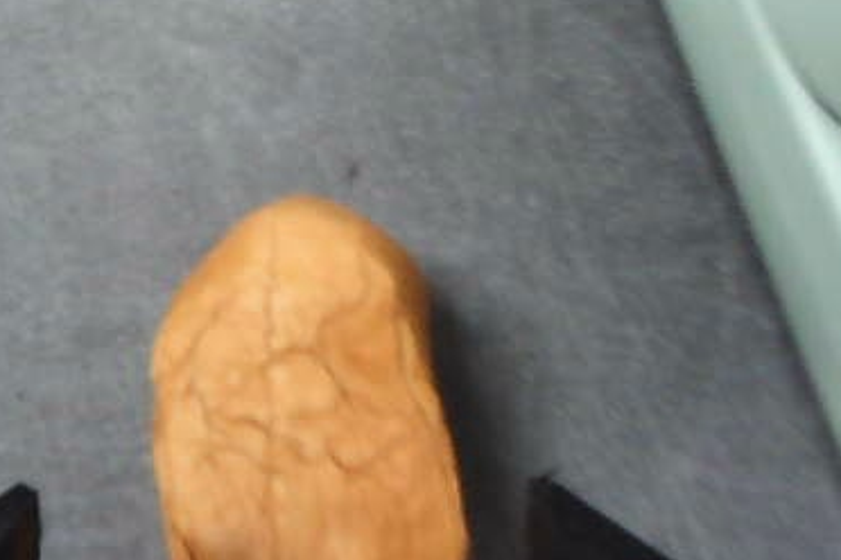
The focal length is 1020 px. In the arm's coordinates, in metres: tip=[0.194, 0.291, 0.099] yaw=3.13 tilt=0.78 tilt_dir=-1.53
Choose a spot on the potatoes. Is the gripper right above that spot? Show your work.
Potatoes: pixel (308, 470)
Where the gripper would land: (296, 551)
Offset right in the picture ≈ 0.002 m
Offset up in the picture ≈ 0.011 m
Picture right, in the arm's axes = (cos(yaw), sin(yaw)) = (cos(3.13), sin(3.13)) = (-1.000, 0.012)
Picture up, in the arm's axes = (-sin(yaw), cos(yaw)) = (-0.012, -1.000)
Move = offset right × picture right + offset up × picture up = 0.002 × (-1.000, 0.012) + 0.011 × (-0.012, -1.000) = (-0.002, -0.011) m
New position = tip + move = (0.194, 0.291) + (-0.002, -0.011) = (0.192, 0.280) m
Distance to move = √((-0.002)² + (-0.011)²) = 0.011 m
Lined up (within 0.02 m)? 0.011 < 0.02, so yes
